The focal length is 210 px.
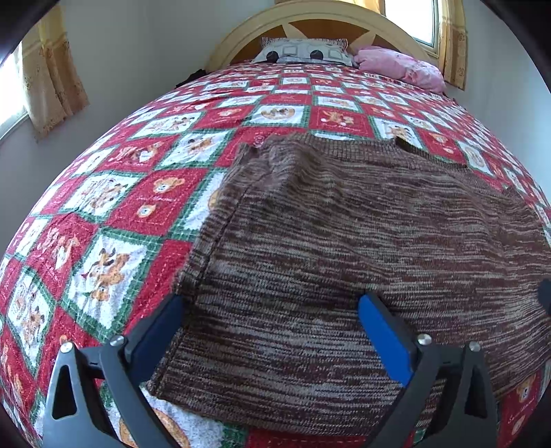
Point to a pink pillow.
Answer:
(403, 67)

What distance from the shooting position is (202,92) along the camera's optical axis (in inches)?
20.51

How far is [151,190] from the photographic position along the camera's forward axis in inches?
7.94

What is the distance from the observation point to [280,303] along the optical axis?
0.364ft

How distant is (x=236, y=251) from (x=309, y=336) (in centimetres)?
6.3

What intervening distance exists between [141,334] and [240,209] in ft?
0.316

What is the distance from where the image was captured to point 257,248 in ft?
0.411

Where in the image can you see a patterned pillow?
(303, 52)

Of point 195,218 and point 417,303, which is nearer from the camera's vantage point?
point 417,303

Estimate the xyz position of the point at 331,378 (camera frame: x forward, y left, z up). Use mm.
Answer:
(84, -30, -71)

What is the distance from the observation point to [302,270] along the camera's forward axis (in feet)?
0.390

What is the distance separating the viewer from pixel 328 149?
0.637 ft

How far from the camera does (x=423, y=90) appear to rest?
0.683 meters

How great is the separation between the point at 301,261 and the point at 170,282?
0.087 m

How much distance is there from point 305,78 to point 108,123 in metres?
1.341

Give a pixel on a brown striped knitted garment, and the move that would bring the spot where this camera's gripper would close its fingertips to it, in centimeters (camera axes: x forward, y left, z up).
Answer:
(344,248), offset (-0.1, -4.8, 2.6)

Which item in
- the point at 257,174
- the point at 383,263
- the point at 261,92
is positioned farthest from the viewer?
the point at 261,92

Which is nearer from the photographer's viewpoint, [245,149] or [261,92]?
[245,149]

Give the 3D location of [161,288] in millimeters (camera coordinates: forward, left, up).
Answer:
(126, 73, -36)

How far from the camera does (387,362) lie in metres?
0.066
